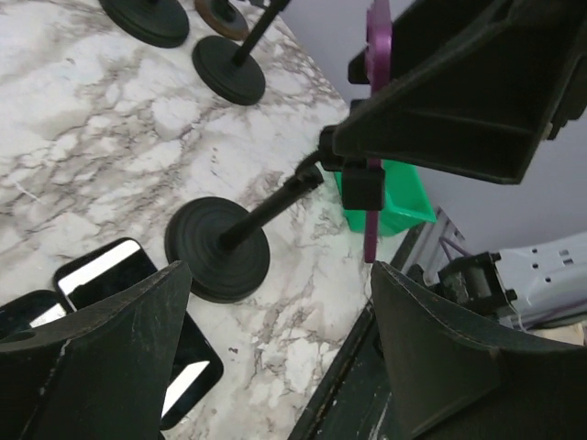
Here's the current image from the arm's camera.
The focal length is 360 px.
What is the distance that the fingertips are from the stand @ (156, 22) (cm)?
42.8

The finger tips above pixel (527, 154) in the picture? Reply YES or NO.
NO

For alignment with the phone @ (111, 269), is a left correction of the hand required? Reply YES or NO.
YES

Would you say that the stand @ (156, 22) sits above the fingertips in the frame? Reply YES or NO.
YES

